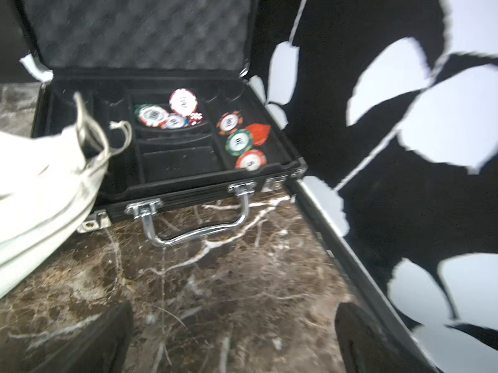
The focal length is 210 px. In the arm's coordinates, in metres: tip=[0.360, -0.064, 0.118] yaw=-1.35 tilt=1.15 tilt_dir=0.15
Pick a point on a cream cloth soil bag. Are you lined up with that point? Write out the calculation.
Cream cloth soil bag: at (17, 187)
Going straight down, the gripper lands at: (212, 339)
Offset right in the image ≈ -0.123 m
Offset up in the image ≈ 0.055 m
Image right, in the arm's axes = (cos(yaw), sin(yaw)) = (cos(-1.35), sin(-1.35)) = (0.219, -0.976)
Image up, in the arm's axes = (-sin(yaw), cos(yaw)) = (0.976, 0.219)
Move = offset right × image right + offset up × image up = -0.123 × (0.219, -0.976) + 0.055 × (0.976, 0.219) = (0.027, 0.132) m
New position = tip + move = (0.360, -0.064) + (0.027, 0.132) = (0.387, 0.068) m
Length of the move = √(0.027² + 0.132²) = 0.135 m
Lined up (within 0.02 m)? 0.135 ≥ 0.02, so no
